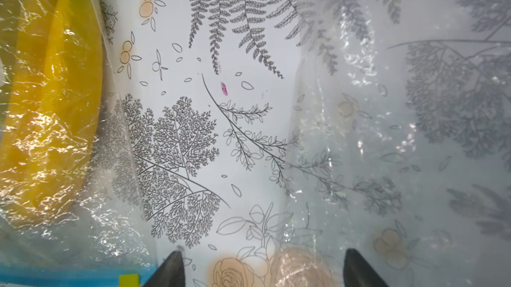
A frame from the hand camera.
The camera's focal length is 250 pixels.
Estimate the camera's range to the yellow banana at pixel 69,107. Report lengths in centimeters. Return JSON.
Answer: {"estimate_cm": 16.8}
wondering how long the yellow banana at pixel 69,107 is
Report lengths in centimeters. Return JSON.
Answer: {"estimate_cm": 15.9}
